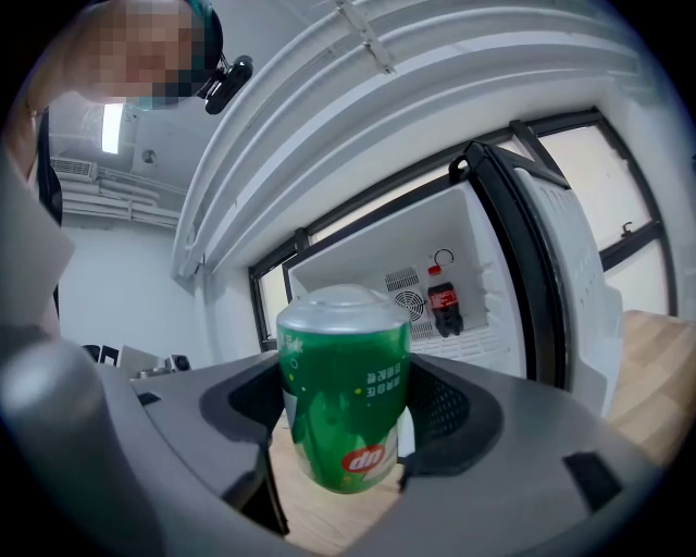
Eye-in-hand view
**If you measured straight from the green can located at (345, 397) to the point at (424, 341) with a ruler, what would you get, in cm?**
Estimated: 36.0 centimetres.

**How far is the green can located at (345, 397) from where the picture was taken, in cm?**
The green can located at (345, 397) sits about 5.5 centimetres away.

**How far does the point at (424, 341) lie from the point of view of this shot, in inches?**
It's about 13.7 inches away.

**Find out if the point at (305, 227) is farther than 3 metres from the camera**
no

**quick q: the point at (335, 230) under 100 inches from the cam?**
yes

